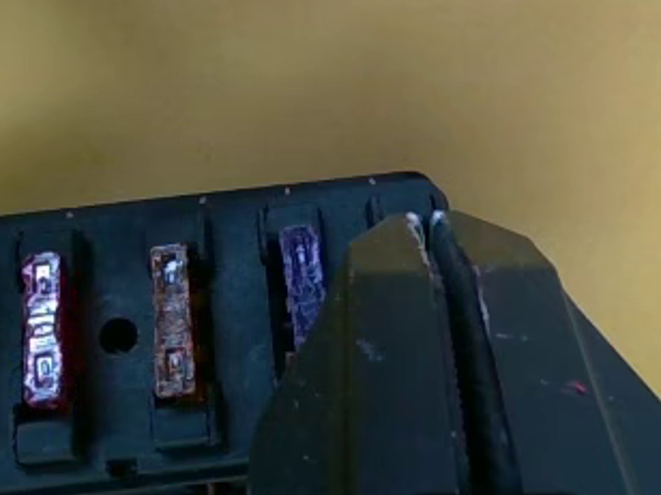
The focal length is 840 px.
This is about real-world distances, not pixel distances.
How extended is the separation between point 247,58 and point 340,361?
0.297ft

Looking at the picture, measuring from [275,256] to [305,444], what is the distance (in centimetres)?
5.5

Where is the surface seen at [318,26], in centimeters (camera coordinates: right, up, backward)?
(-0.2, 4.0, -14.9)

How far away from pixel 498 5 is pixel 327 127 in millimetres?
39

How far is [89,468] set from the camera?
0.110 meters

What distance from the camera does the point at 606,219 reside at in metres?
0.136

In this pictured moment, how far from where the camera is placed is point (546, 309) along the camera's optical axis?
0.074 meters

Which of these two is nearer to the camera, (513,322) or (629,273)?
(513,322)

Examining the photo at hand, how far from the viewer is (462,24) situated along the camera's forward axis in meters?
0.147

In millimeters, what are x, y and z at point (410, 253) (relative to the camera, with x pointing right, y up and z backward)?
(8, -1, -82)

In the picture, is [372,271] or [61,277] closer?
[372,271]

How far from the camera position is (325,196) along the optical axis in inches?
4.75

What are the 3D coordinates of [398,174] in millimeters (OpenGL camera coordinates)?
(10, 11, -124)

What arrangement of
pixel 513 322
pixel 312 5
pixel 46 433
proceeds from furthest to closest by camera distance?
pixel 312 5
pixel 46 433
pixel 513 322

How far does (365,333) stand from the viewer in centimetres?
7.0

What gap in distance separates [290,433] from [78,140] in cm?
9.3

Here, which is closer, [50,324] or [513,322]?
[513,322]

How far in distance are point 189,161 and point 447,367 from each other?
0.277 feet

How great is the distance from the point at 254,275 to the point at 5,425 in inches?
1.47

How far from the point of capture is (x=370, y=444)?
0.203 ft

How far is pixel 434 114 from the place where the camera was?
14.2 cm

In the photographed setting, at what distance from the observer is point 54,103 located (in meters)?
0.146

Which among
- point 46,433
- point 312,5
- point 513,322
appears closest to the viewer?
point 513,322
